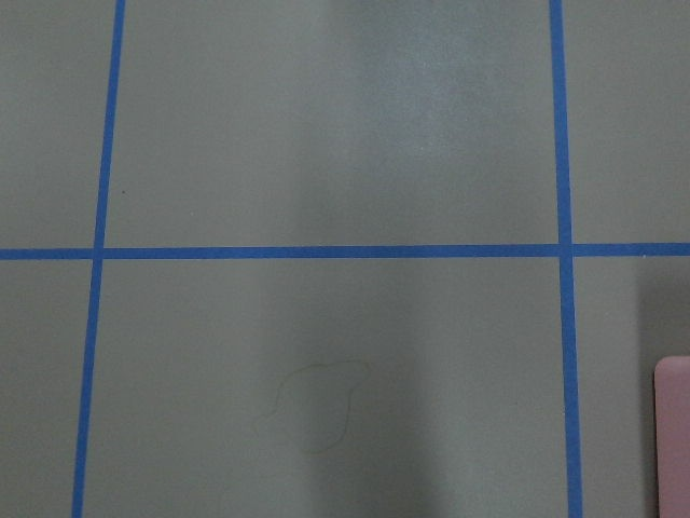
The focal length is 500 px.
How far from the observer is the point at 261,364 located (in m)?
0.411

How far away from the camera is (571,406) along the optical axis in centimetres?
37.0

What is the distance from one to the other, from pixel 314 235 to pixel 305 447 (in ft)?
0.560

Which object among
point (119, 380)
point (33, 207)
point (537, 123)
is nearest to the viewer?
point (537, 123)

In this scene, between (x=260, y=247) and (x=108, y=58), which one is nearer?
(x=260, y=247)

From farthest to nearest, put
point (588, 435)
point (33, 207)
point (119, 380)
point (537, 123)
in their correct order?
point (33, 207), point (119, 380), point (537, 123), point (588, 435)

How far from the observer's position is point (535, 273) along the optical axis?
386 millimetres

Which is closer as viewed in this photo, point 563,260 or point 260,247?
point 563,260

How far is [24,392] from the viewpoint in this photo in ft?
1.448

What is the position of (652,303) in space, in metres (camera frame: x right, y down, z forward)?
(0.228, 0.034, 0.370)

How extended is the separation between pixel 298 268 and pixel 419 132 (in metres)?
0.152

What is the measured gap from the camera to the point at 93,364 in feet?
1.426

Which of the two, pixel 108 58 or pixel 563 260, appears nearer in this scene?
pixel 563 260

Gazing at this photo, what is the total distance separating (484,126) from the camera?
40.7 centimetres

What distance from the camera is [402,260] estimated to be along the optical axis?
1.325ft

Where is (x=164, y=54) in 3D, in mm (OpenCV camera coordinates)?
(-169, -188, 463)

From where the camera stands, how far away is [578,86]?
1.310ft

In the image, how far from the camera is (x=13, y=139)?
1.568 ft

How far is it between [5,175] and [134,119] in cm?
13.9

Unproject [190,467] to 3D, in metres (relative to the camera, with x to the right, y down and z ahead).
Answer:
(-0.128, 0.173, 0.409)

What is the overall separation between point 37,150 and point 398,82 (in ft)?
1.130

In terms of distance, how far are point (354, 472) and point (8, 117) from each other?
1.514 feet

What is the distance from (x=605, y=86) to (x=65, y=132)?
0.477 m
